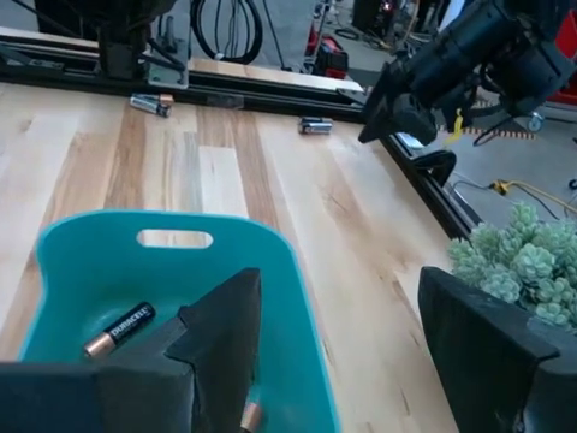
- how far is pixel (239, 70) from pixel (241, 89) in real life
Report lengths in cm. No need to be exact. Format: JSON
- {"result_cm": 9}
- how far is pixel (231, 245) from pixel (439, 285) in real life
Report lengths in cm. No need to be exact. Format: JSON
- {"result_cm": 19}
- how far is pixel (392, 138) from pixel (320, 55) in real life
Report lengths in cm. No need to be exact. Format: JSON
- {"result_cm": 204}
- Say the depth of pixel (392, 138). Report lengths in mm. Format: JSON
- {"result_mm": 566}
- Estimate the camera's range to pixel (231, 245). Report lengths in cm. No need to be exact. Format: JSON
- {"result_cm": 27}
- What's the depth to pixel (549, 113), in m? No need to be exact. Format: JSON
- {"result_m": 3.52}
